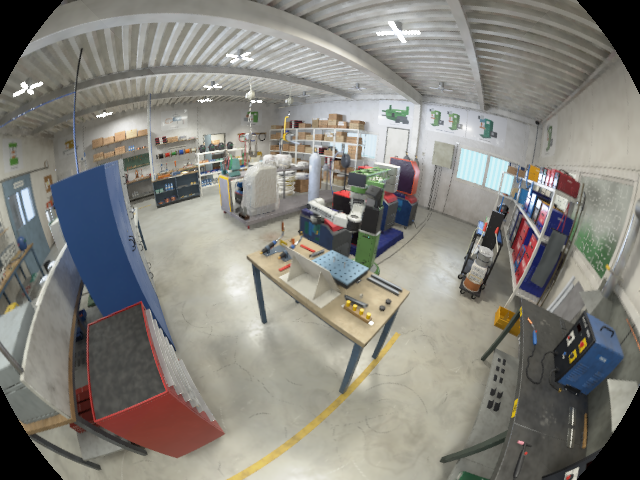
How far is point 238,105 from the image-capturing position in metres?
7.81

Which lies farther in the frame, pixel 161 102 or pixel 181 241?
pixel 161 102

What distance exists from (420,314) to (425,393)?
3.485ft

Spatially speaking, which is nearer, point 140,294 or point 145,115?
point 140,294

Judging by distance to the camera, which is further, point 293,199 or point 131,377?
point 293,199

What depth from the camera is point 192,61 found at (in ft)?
8.81

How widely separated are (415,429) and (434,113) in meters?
7.05

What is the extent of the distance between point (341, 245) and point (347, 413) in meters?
2.14

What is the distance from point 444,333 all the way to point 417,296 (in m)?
0.69

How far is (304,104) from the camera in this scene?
7991mm

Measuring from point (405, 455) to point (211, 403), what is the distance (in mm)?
1590

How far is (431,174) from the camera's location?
570.0 centimetres

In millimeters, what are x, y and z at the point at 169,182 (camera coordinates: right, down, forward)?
(-4820, -1841, 5419)

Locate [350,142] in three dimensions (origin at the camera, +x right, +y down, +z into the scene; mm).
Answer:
(1053, -3365, 6731)

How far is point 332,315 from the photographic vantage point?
1197mm

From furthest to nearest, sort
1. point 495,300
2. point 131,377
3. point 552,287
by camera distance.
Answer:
point 495,300 > point 552,287 > point 131,377

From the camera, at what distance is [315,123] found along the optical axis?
747.2cm

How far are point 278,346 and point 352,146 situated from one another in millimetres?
6642

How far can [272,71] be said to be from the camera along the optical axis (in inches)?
165.55

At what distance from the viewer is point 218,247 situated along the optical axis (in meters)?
3.45

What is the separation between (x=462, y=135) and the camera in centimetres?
458.2

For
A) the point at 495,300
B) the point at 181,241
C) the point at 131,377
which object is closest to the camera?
the point at 131,377

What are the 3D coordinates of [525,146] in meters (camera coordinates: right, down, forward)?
(5.489, -2.497, 3.330)
